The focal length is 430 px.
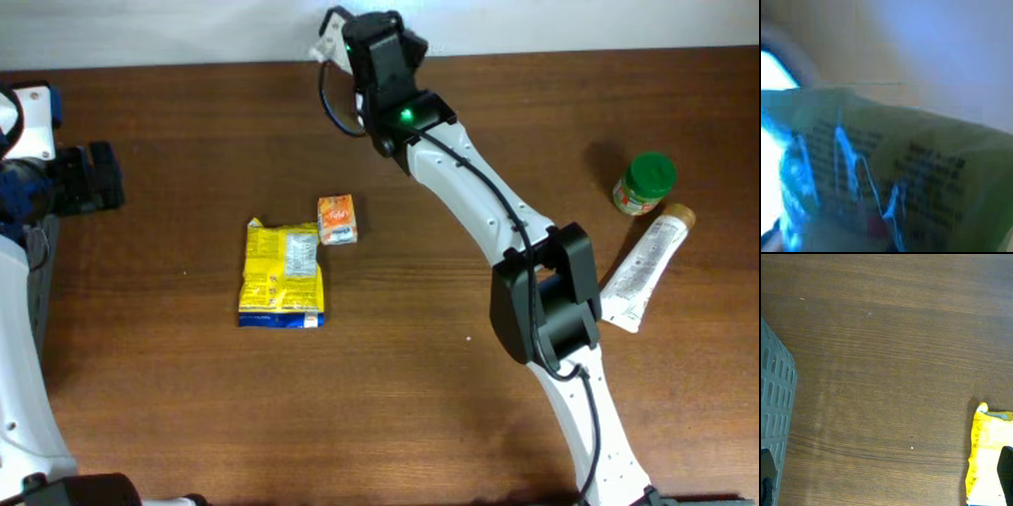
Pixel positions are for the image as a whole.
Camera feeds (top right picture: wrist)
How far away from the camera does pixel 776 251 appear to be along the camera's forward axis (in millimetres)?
198

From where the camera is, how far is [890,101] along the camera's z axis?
24.6 centimetres

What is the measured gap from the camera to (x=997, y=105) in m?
0.22

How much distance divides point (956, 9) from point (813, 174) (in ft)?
0.39

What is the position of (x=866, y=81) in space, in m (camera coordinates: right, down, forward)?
(-0.011, -0.025, 0.244)

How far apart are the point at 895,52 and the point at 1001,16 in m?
0.06

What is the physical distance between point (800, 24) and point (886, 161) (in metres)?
0.17

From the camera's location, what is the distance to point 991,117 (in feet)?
0.73

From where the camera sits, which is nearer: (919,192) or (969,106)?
(919,192)

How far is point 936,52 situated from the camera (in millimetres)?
211

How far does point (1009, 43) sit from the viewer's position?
0.19 m

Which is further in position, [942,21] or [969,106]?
[969,106]

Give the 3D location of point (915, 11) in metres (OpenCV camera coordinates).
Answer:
(0.014, -0.054, 0.202)

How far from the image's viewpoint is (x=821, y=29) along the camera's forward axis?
9.22 inches

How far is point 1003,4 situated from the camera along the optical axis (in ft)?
0.59

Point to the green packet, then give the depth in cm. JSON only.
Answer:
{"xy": [900, 203], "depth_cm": 8.3}

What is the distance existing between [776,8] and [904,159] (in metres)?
0.18
